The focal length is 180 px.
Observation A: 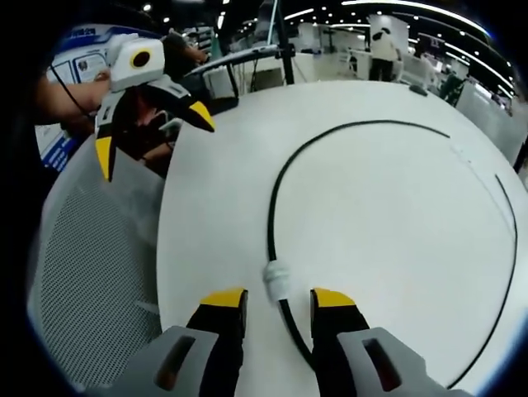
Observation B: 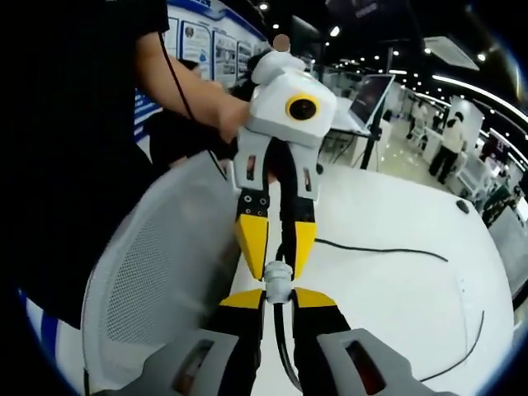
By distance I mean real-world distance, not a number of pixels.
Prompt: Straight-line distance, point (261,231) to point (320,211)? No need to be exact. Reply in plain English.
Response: Estimated: 0.32 metres.

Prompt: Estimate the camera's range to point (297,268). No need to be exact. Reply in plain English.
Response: About 0.13 metres from the camera.

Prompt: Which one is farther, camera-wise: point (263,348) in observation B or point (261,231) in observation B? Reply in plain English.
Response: That would be point (263,348) in observation B.

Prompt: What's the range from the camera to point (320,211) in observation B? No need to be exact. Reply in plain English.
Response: 0.42 metres.

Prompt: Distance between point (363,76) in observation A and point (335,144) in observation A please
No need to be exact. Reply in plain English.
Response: Around 4.14 metres.

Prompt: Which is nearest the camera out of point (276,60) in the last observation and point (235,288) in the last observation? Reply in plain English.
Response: point (276,60) in the last observation

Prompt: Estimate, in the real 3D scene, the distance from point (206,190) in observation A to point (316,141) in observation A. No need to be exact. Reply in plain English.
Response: It's about 0.18 metres.

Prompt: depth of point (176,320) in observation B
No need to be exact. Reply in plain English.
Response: I'd estimate 0.20 metres.

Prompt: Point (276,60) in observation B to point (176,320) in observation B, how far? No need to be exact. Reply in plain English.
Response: Close to 0.36 metres.

